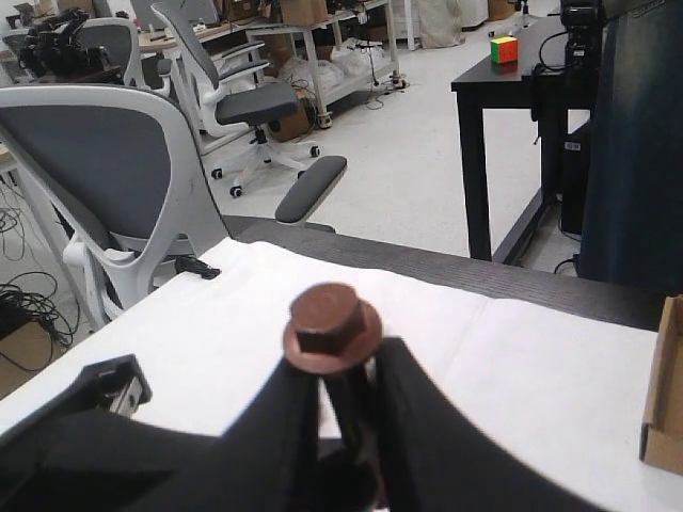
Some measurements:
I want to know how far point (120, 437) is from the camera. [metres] 0.133 metres
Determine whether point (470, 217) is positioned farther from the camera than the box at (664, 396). Yes
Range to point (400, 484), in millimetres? 85 millimetres
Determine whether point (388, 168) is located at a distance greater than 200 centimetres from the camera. Yes
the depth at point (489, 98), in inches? 52.1 inches
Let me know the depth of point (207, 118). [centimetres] 265.2 centimetres
